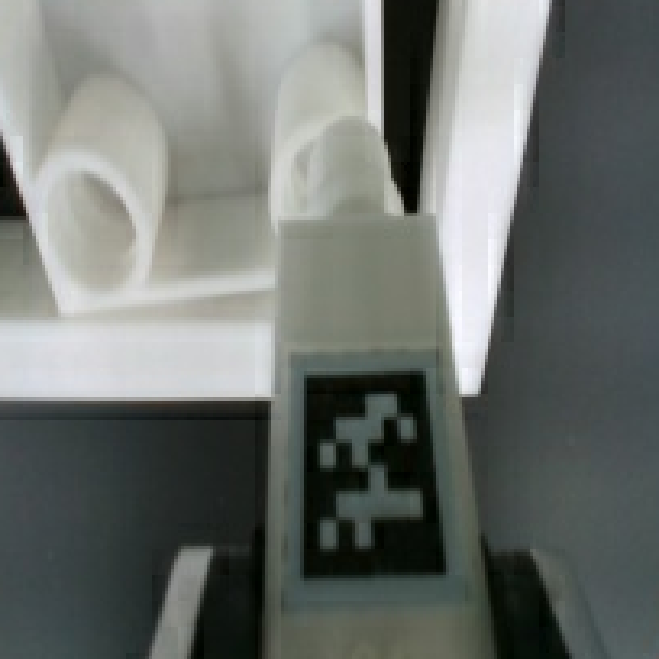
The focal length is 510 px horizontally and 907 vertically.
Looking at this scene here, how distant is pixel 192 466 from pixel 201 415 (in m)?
0.021

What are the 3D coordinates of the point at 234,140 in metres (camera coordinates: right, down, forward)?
(-0.031, -0.035, 0.168)

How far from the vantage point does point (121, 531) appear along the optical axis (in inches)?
9.92

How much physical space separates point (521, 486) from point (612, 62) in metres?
0.124

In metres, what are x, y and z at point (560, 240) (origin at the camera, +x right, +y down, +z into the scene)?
(0.086, -0.019, 0.190)

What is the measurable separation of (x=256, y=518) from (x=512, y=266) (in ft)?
0.446

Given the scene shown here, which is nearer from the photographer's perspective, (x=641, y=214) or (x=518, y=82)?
(x=518, y=82)

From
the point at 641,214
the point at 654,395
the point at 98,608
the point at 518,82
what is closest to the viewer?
the point at 518,82

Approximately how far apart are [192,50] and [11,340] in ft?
0.258

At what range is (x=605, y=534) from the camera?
264mm

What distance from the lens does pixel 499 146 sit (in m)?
0.140

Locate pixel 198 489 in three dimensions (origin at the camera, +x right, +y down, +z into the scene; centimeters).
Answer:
(-6.1, 4.2, 24.1)

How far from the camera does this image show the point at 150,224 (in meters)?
0.152

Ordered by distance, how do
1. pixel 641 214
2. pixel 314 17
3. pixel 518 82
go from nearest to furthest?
pixel 518 82 < pixel 314 17 < pixel 641 214

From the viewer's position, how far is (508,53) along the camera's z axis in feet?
0.426

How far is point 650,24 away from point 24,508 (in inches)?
10.94

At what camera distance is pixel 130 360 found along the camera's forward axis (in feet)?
0.559

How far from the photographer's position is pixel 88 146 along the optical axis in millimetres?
142

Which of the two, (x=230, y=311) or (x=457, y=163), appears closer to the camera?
(x=457, y=163)

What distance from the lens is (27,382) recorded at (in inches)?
6.83

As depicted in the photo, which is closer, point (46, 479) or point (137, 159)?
point (137, 159)

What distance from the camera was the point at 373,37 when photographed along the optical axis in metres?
0.135

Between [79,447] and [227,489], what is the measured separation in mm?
65
